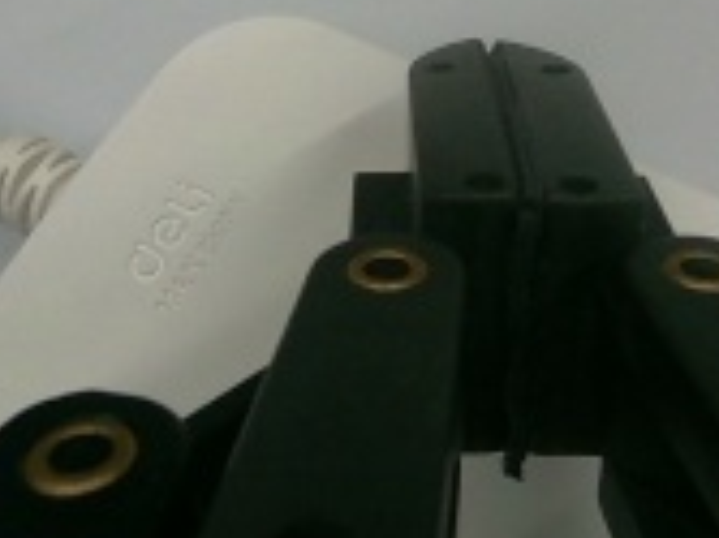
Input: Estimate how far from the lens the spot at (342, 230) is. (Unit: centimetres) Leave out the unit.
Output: 10.8
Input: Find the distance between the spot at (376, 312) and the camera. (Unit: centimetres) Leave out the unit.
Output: 7.2
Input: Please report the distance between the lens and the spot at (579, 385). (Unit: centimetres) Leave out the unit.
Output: 8.6
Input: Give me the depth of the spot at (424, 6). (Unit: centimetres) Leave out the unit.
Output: 15.7
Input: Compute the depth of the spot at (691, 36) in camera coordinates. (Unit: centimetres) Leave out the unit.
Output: 15.1
